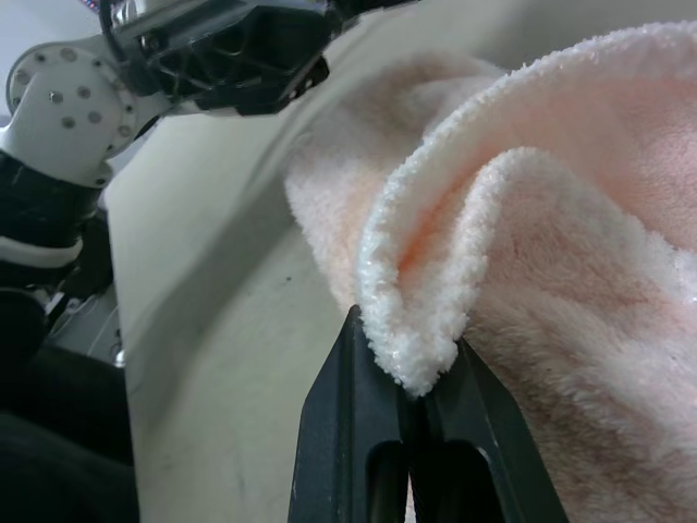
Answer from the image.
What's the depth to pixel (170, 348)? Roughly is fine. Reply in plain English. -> Pixel (170, 348) sits about 26 cm away.
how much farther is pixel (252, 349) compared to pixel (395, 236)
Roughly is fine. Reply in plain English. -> 14 cm farther.
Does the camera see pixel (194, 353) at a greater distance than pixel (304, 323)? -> Yes
